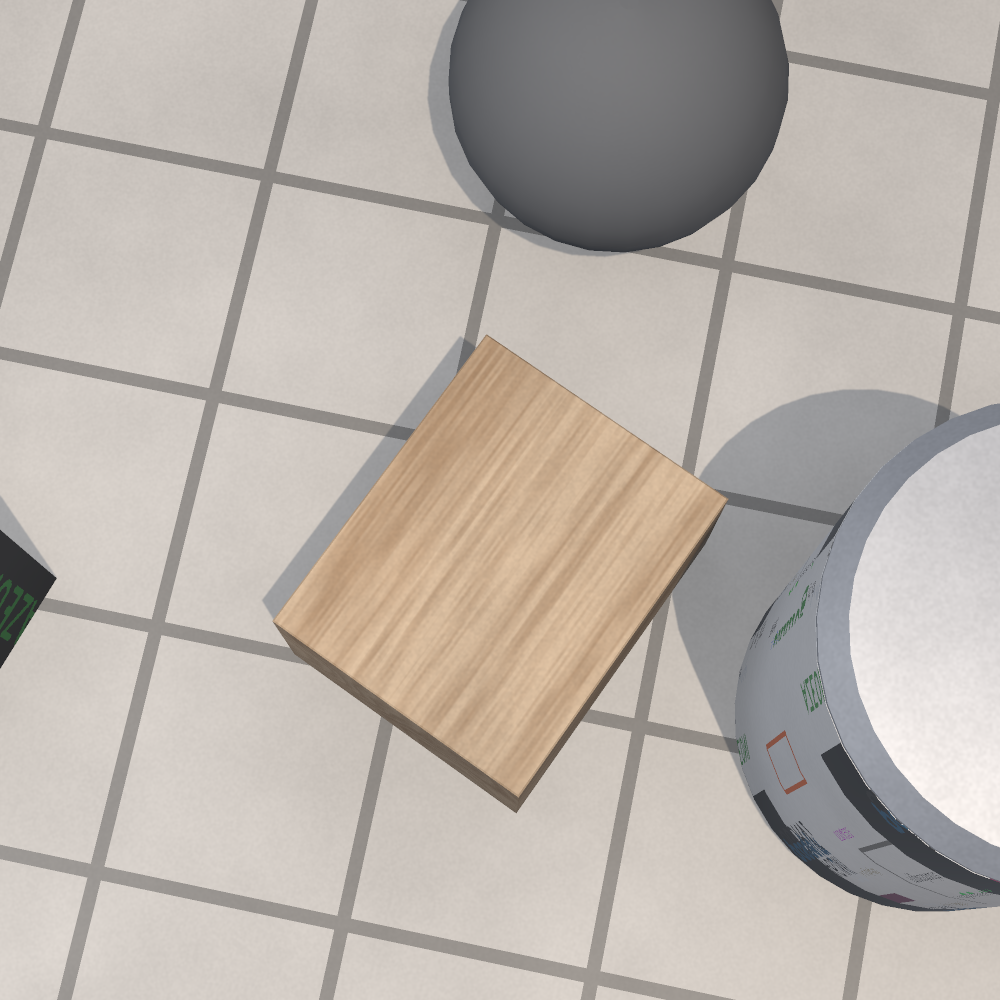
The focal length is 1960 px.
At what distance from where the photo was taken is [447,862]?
0.385 meters

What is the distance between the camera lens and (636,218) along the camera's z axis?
37.1 cm

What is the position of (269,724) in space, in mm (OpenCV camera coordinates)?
(-46, 45, 391)

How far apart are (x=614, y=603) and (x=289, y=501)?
8.1 cm

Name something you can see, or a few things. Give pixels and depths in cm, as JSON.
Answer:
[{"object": "ball", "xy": [618, 111], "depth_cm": 35.5}]

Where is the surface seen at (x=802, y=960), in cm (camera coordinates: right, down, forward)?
(5.9, 8.9, 38.1)

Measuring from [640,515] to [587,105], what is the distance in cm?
7.5

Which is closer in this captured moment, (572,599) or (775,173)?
(572,599)

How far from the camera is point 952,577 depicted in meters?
0.286

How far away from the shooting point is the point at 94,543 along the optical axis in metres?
0.399

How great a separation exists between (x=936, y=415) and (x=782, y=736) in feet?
0.342

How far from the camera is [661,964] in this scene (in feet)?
1.249

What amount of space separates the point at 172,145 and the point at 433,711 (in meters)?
0.145

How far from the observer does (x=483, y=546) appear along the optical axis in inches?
14.07

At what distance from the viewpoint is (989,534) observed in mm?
287

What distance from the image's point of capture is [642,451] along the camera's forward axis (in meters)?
0.361

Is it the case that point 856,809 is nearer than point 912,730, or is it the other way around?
point 912,730
